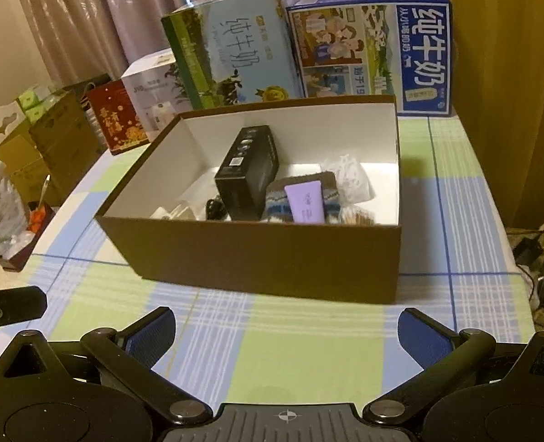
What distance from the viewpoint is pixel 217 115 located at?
517 mm

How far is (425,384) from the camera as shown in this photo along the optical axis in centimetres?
6.1

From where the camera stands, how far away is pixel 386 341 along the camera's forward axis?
31.2cm

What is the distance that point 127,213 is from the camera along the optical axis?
1.403ft

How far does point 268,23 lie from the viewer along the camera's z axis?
0.50m

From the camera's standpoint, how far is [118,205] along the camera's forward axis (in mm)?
415

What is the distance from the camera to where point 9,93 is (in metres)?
1.43

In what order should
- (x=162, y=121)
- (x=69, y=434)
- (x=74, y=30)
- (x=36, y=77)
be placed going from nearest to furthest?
(x=69, y=434), (x=162, y=121), (x=74, y=30), (x=36, y=77)

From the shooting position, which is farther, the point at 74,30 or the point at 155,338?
the point at 74,30

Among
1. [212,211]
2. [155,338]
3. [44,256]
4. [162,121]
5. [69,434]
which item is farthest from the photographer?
[162,121]

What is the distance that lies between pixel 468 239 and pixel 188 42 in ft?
1.78

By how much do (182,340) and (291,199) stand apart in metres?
0.21

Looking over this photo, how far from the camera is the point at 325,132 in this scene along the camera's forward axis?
487mm

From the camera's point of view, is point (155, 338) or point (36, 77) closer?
point (155, 338)

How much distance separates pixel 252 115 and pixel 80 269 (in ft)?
1.23

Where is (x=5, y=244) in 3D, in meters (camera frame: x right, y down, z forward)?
(-1.028, 0.084, 1.015)

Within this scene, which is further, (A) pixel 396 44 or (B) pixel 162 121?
(B) pixel 162 121

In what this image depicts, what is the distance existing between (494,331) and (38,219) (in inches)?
53.83

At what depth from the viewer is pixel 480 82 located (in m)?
0.59

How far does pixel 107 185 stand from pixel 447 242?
0.64 m

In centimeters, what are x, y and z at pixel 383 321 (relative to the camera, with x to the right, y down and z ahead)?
(11.5, 10.4, 33.0)

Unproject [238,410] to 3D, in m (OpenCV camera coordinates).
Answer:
(-0.007, 0.035, 0.056)
